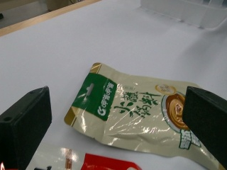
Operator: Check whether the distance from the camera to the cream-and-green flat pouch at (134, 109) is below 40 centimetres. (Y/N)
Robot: Y
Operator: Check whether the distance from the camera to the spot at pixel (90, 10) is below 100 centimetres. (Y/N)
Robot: Y
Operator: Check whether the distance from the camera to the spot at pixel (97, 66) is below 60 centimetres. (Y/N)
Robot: Y
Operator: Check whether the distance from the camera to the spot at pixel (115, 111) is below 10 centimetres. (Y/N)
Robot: N
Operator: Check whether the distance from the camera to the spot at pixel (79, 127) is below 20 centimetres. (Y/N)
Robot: Y
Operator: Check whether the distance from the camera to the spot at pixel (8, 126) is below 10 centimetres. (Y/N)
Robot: Y
